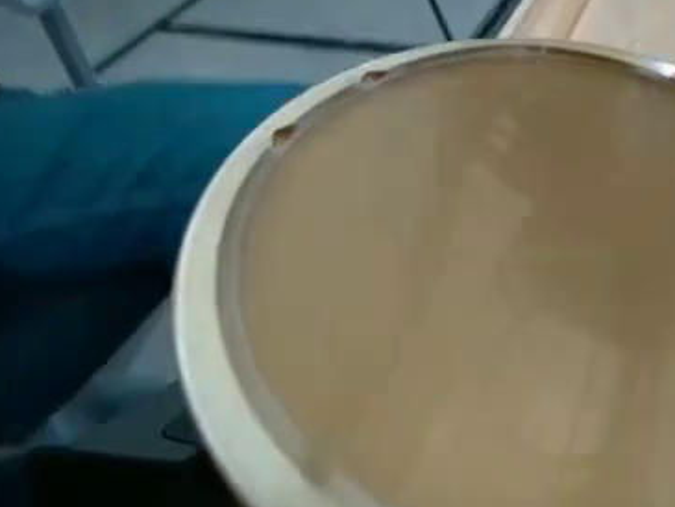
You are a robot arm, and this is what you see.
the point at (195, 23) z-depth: 241.1 centimetres
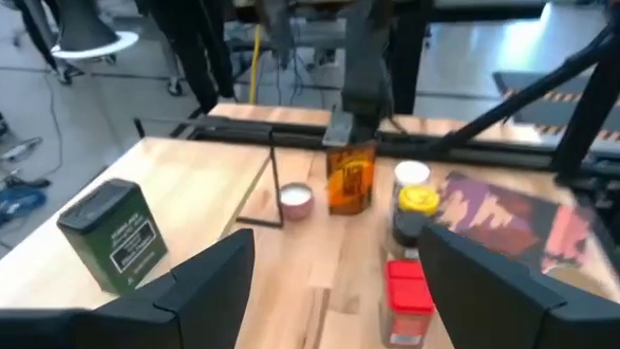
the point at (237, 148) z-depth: 45.9 centimetres
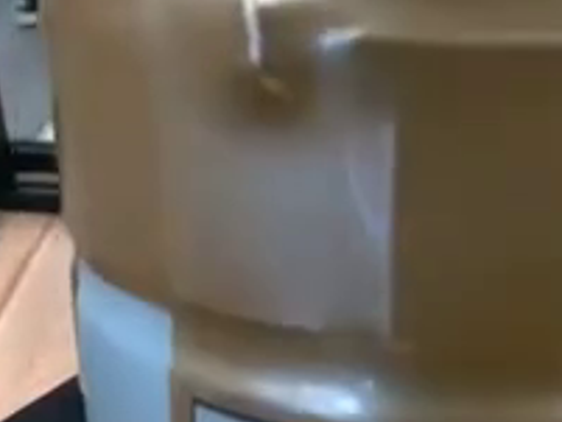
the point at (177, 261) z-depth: 5.9 centimetres
